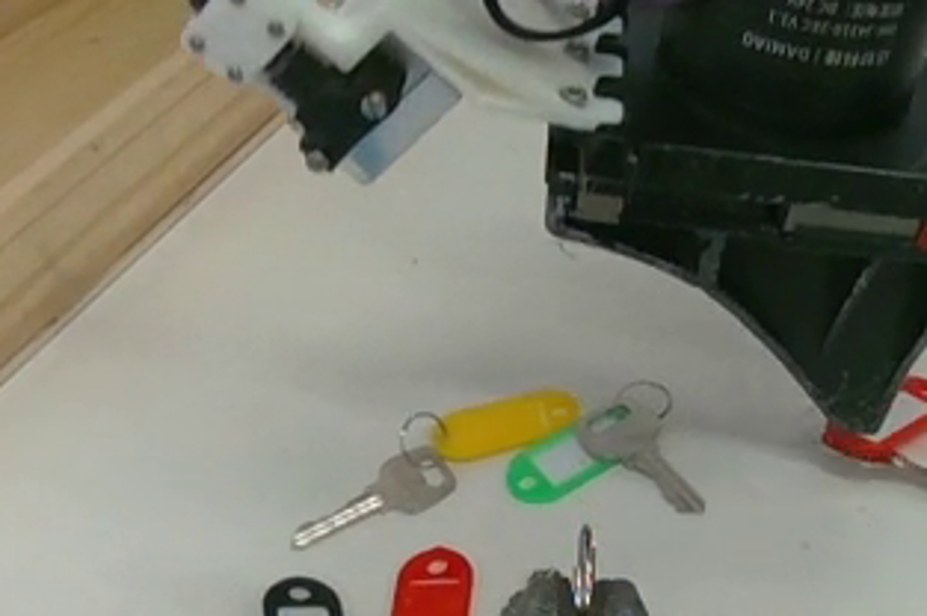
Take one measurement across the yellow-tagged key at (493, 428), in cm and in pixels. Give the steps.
Real span ≈ 4.7 cm
Endpoints: (436, 444), (579, 406)
Span in pixels = sqrt((579 - 436)^2 + (444 - 406)^2) = 148 px
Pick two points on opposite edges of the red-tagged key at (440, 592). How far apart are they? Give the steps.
Real span ≈ 2.2 cm
Endpoints: (395, 592), (472, 592)
Span in pixels = 472 - 395 = 77 px
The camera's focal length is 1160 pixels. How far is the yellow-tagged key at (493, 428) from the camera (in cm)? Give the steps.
Depth = focal length * real span / span in pixels = 1160 * 4.7 / 148 = 36.8 cm
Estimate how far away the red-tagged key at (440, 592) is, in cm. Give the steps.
Depth = focal length * real span / span in pixels = 1160 * 2.2 / 77 = 33.1 cm
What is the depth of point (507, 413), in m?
0.375
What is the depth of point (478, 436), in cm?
36.9
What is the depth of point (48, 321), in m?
0.443
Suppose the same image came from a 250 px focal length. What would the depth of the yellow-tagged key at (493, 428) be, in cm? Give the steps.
Depth = focal length * real span / span in pixels = 250 * 4.7 / 148 = 7.9 cm
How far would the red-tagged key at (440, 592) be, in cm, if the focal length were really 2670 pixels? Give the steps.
Depth = focal length * real span / span in pixels = 2670 * 2.2 / 77 = 76.3 cm
